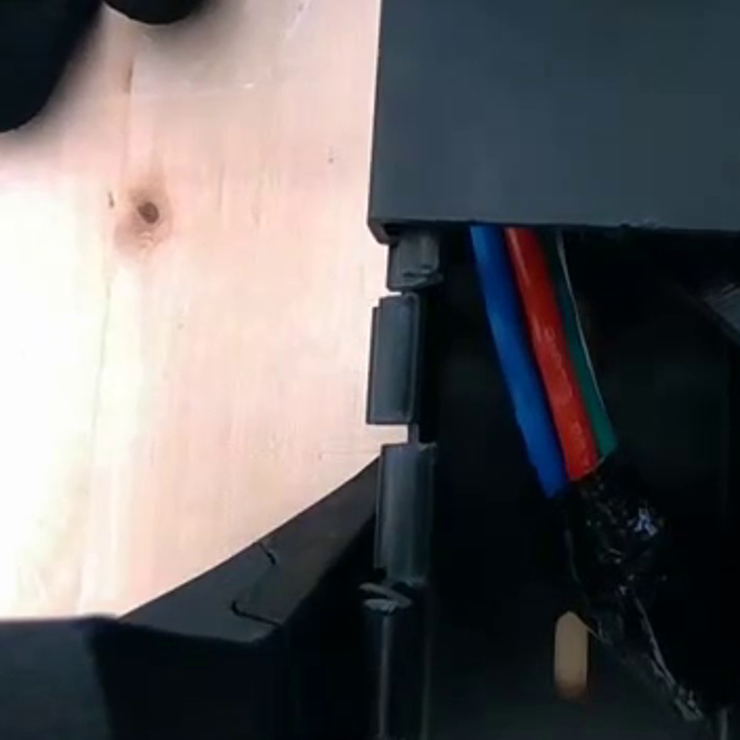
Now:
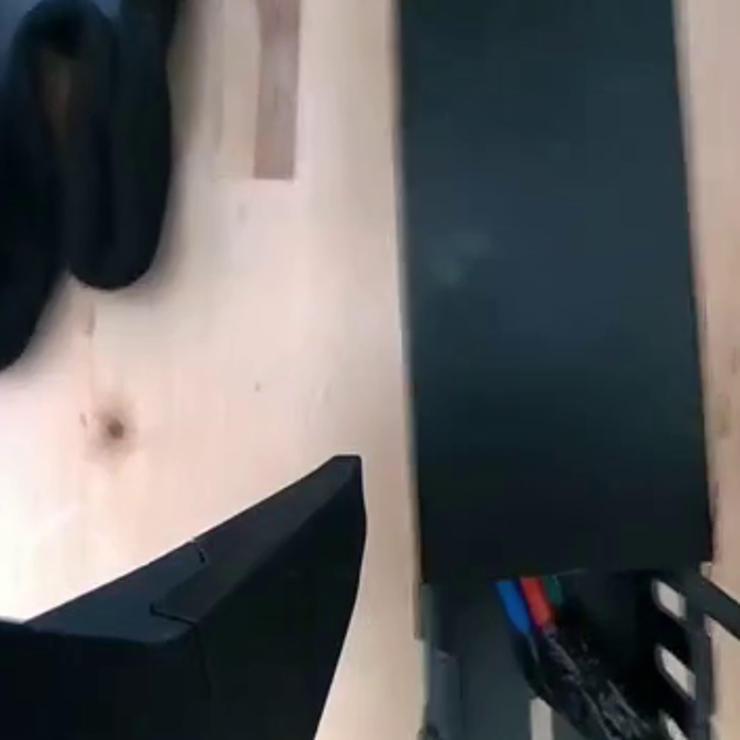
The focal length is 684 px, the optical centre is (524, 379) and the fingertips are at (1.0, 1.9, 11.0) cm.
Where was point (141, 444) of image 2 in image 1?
[178, 231]
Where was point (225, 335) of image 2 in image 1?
[297, 91]
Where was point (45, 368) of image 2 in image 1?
[72, 131]
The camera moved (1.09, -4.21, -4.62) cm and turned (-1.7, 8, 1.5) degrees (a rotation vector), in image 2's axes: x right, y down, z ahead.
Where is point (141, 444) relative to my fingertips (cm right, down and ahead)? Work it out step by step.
Same point in image 1: (178, 231)
Lens distortion: small
Corrected for the turn = (178, 231) rotated by (1.7, -8, -1.5) degrees = (40, 207)
Parallax in y = 207 - 444 = -237 px
Pixels from centre = 207 - 379 = -172 px
Depth = (focal length * move down - pixels from centre * move ahead) / parallax = (684 * (-4.21) - (-172) * (-4.62)) / (-237) = (-2879.64 - 794.64) / (-237) = -3674.28 / (-237) = 15.5 cm
Right of the camera = (x - centre x) * depth / focal length = (141 - 524) * 15.5 / 684 = -8.7 cm
Down from the camera = (y - centre y) * depth / focal length = (444 - 379) * 15.5 / 684 = 1.5 cm
From the fingertips = (right, down, depth) - fingertips = (-8.7, 1.5, 15.5) - (1.0, 1.9, 11.0) = (-9.7, -0.4, 4.5) cm
Would closing now pinch that exact spot? no
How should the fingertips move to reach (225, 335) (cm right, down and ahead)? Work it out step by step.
Same point in image 1: (297, 91)
Lens distortion: small
Corrected for the turn = (297, 91) rotated by (1.7, -8, -1.5) degrees = (173, 56)
Parallax in y = 56 - 335 = -279 px
Pixels from centre = 56 - 379 = -323 px
Depth = (focal length * move down - pixels from centre * move ahead) / parallax = (684 * (-4.21) - (-323) * (-4.62)) / (-279) = (-2879.64 - 1492.26) / (-279) = -4371.9 / (-279) = 15.7 cm
Right of the camera = (x - centre x) * depth / focal length = (225 - 524) * 15.7 / 684 = -6.9 cm
Down from the camera = (y - centre y) * depth / focal length = (335 - 379) * 15.7 / 684 = -1.0 cm
From the fingertips = (right, down, depth) - fingertips = (-6.9, -1.0, 15.7) - (1.0, 1.9, 11.0) = (-7.9, -2.9, 4.7) cm
Would closing now pinch that exact spot? no
